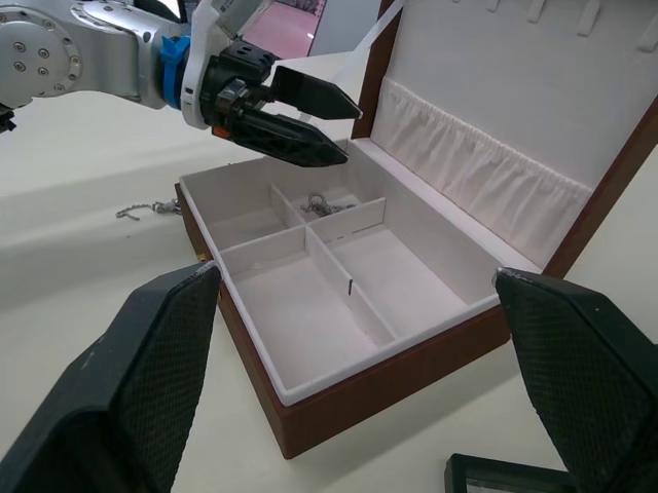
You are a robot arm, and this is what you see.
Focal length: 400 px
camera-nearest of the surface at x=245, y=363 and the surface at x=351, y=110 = surface at x=245, y=363
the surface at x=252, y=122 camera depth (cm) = 26.7
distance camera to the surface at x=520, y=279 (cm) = 9.3
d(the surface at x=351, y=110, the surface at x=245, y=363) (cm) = 21.6
